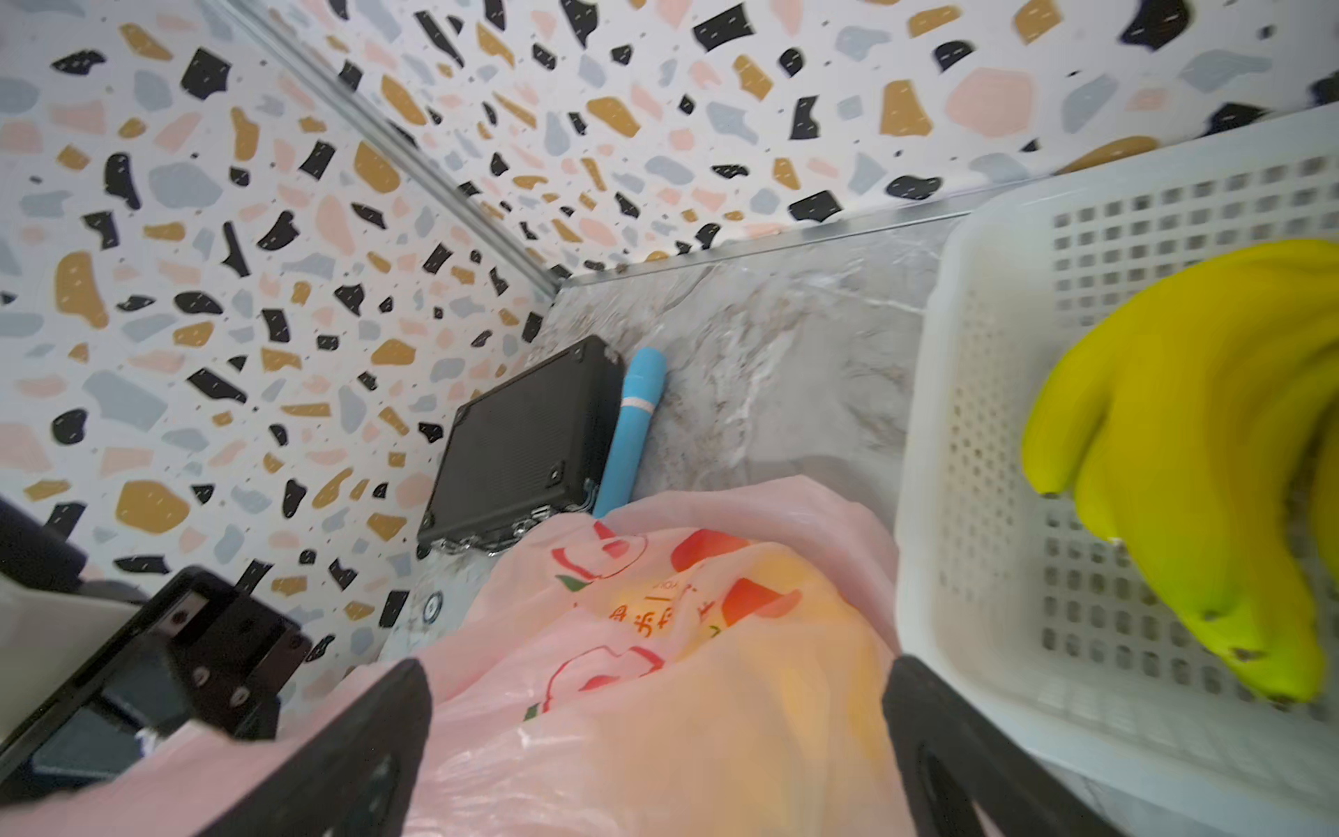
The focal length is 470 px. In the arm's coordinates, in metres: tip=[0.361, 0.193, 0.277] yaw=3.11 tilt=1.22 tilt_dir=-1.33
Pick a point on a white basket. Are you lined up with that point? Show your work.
White basket: at (963, 434)
Going straight down, the gripper lands at: (938, 769)
Offset right in the picture ≈ 0.072 m
Offset up in the picture ≈ 0.127 m
Picture right, in the arm's axes = (cos(yaw), sin(yaw)) = (cos(3.11), sin(3.11)) = (-1.000, 0.032)
Picture up, in the arm's axes = (-sin(yaw), cos(yaw)) = (-0.032, -1.000)
Move = offset right × picture right + offset up × picture up = 0.072 × (-1.000, 0.032) + 0.127 × (-0.032, -1.000) = (-0.076, -0.125) m
Goal = tip + move = (0.361, 0.193) + (-0.076, -0.125) = (0.285, 0.068) m
Distance to move = √((-0.076)² + (-0.125)²) = 0.146 m
Lined up (within 0.02 m)? 0.146 ≥ 0.02, so no
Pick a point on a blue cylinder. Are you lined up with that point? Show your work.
Blue cylinder: at (637, 427)
Going straight down, the gripper lands at: (938, 769)
Offset right in the picture ≈ -0.196 m
Offset up in the picture ≈ 0.281 m
Picture right, in the arm's axes = (cos(yaw), sin(yaw)) = (cos(3.11), sin(3.11)) = (-1.000, 0.032)
Picture up, in the arm's axes = (-sin(yaw), cos(yaw)) = (-0.032, -1.000)
Move = offset right × picture right + offset up × picture up = -0.196 × (-1.000, 0.032) + 0.281 × (-0.032, -1.000) = (0.187, -0.287) m
Goal = tip + move = (0.361, 0.193) + (0.187, -0.287) = (0.548, -0.094) m
Distance to move = √(0.187² + (-0.287)²) = 0.343 m
Lined up (within 0.02 m)? 0.343 ≥ 0.02, so no
